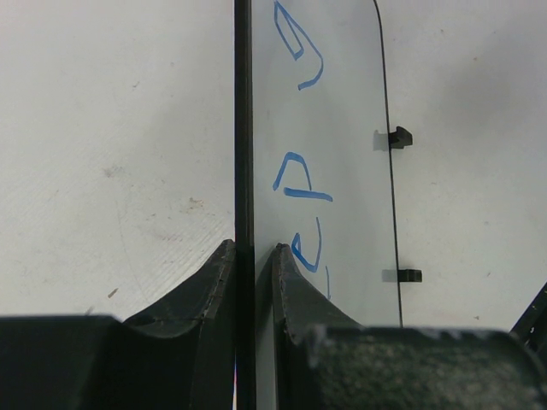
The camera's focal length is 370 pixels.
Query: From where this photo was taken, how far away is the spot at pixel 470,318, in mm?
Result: 404 mm
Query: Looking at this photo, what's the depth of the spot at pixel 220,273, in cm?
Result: 10.5 cm
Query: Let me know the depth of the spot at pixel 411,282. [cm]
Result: 40.5 cm
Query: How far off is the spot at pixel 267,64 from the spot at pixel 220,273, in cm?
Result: 9.8 cm
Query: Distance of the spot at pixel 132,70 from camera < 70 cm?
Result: Yes
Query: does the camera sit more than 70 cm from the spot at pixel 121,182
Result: No
